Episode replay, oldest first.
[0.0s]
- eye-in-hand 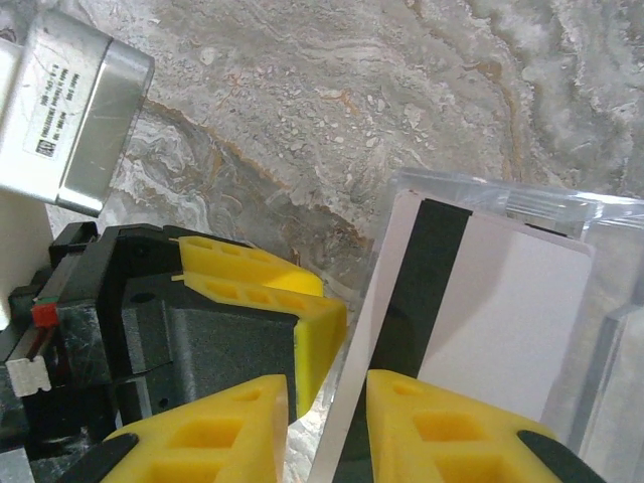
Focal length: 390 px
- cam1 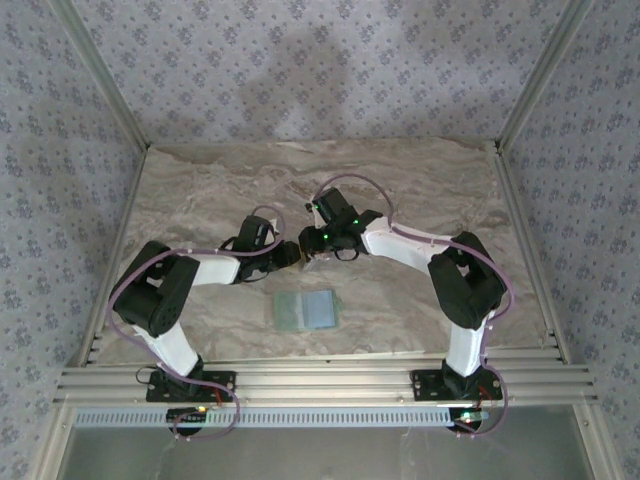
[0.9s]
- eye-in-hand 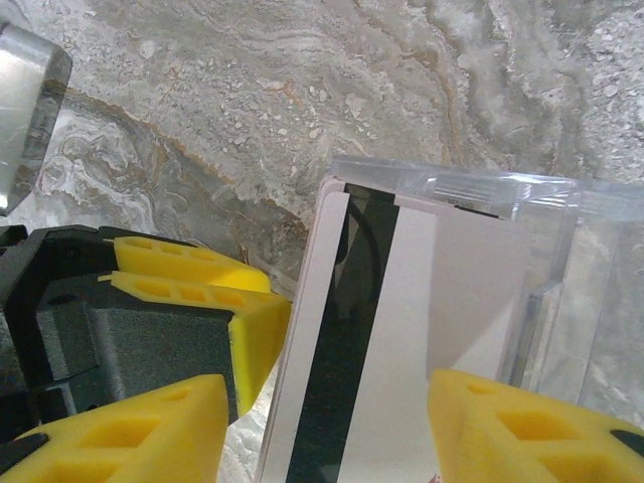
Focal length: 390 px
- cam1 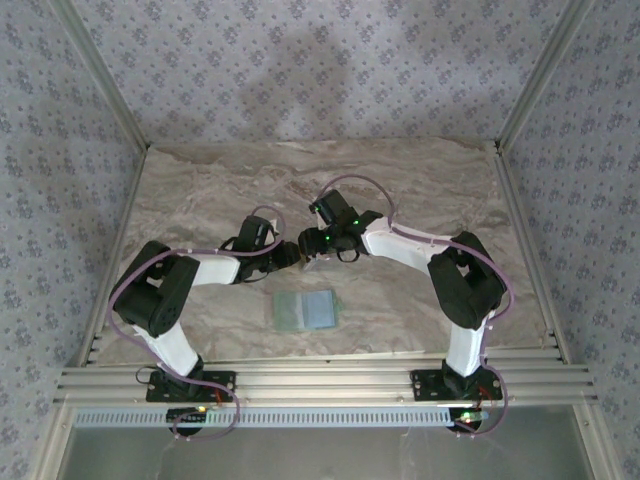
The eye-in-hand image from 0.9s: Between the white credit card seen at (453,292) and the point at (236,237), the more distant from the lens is the point at (236,237).
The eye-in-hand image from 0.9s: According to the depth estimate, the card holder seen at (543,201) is 141 millimetres from the camera.
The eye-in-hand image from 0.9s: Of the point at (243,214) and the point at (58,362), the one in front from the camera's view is the point at (58,362).
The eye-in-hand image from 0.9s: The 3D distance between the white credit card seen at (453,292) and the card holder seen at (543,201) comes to 75 millimetres.
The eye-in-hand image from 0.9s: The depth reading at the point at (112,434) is 72 millimetres.
